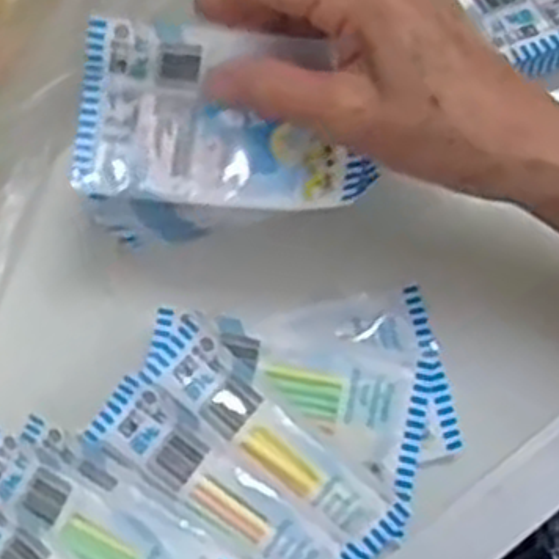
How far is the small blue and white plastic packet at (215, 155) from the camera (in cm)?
40.3
